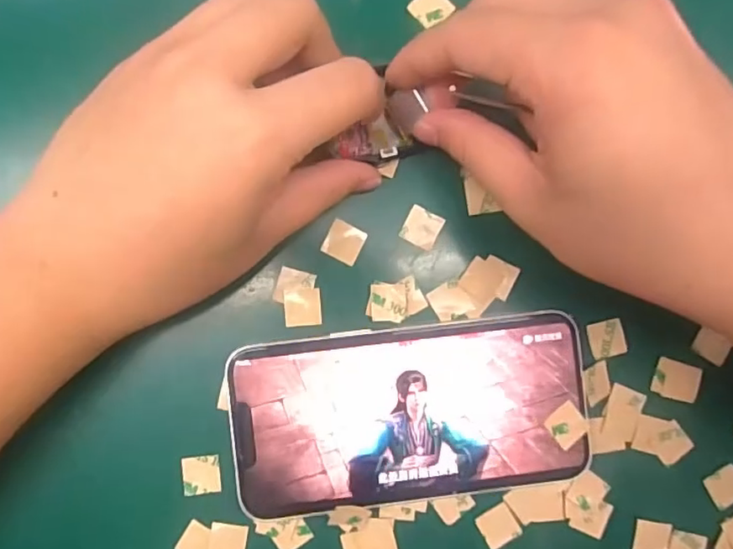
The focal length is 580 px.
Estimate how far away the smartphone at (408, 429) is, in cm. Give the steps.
Edges: (232, 436), (584, 395)
Real size parallel to the image plane ≈ 14.6 cm
Size in pixels = √((584 − 232)² + (436 − 395)²) = 354 px
Distance = focal length × real size / size in pixels = 580 × 14.6 / 354 = 23.9 cm
